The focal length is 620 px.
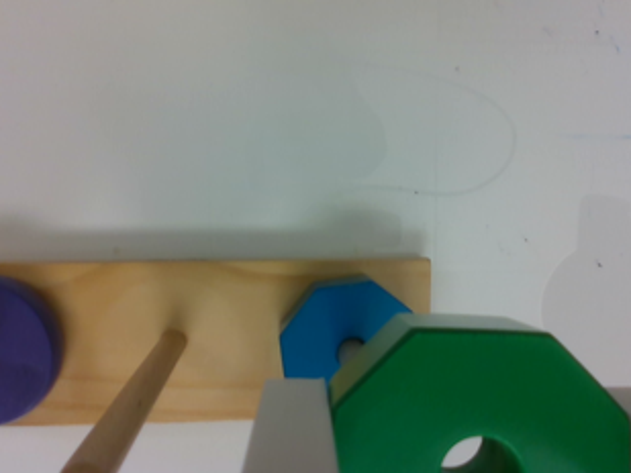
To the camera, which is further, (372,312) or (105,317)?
(105,317)

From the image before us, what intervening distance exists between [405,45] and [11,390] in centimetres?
27.0

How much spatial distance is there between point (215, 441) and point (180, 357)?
0.056 meters

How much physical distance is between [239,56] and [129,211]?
103 mm

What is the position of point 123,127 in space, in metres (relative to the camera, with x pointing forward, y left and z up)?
(0.336, 0.103, 0.059)

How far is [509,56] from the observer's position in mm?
344

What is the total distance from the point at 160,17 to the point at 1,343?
18.5cm

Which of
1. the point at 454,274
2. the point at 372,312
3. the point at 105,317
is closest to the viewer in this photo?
the point at 372,312

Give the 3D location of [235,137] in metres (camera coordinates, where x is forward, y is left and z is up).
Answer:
(0.340, 0.043, 0.054)

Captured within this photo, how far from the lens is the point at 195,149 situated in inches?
13.36

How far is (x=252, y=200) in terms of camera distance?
34.3cm

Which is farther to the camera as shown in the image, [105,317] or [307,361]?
[105,317]

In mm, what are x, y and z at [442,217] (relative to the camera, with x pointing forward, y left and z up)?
(349, -71, 11)

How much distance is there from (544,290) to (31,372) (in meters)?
0.275

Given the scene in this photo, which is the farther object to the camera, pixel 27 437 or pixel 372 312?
pixel 27 437

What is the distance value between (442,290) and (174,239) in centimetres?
15.1

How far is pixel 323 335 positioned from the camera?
1.007 feet

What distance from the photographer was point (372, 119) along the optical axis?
34.3cm

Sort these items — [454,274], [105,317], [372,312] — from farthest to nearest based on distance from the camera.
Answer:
[454,274] → [105,317] → [372,312]

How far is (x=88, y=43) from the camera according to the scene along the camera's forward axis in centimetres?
33.2

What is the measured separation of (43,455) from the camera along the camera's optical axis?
0.348 metres

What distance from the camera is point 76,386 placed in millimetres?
331

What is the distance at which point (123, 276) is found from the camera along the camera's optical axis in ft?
1.074
